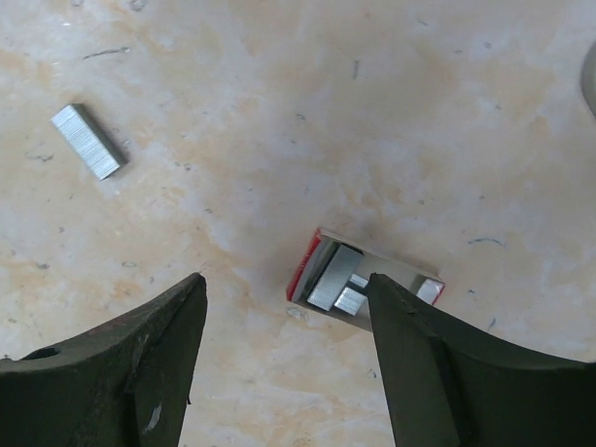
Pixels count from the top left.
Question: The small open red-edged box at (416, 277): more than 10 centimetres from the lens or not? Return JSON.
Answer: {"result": true}

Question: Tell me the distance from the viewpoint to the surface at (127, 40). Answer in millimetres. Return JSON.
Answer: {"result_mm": 157}

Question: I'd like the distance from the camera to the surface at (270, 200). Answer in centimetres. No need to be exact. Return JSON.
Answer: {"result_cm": 18}

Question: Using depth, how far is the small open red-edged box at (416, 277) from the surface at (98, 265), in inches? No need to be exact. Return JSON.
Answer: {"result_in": 6}

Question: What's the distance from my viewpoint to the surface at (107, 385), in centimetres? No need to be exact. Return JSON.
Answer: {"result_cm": 7}

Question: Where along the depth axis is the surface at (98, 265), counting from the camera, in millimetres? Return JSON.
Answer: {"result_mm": 187}

